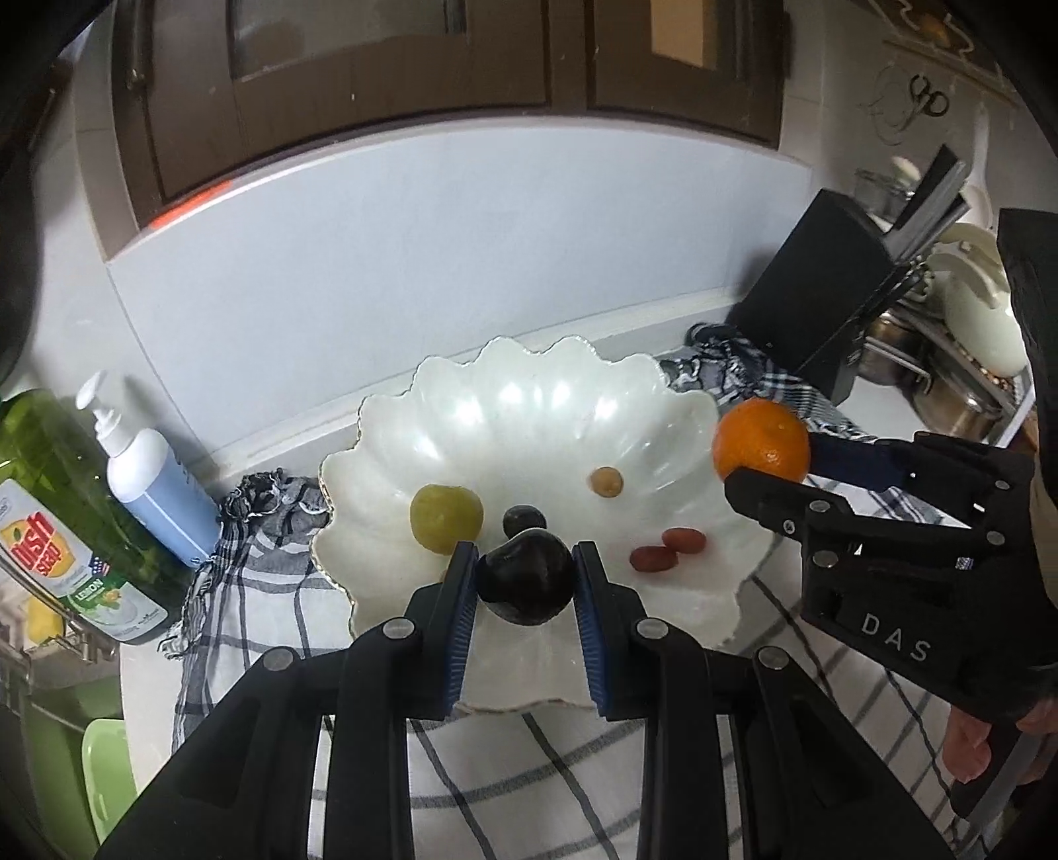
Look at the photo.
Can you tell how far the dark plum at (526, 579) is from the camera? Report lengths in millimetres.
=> 105
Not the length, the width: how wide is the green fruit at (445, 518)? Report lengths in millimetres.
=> 47
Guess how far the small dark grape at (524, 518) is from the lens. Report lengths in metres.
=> 0.259
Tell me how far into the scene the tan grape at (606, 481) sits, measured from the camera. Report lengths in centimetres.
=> 28.6
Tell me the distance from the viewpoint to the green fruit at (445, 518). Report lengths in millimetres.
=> 242
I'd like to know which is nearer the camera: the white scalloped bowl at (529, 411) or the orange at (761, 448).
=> orange
